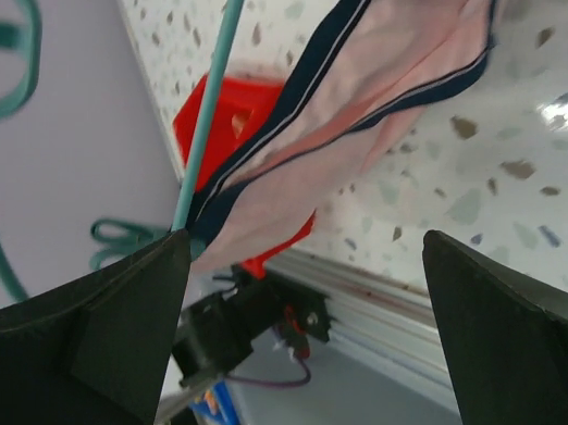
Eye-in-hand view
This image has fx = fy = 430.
Which side of the fingers is the teal clip at (4, 35) on, and how far over? Measure in cm. -> 10.1 left
Is the gripper going to be short of the teal clip at (4, 35) even after moving 3 cm in the direction it points? Yes or no? -> yes
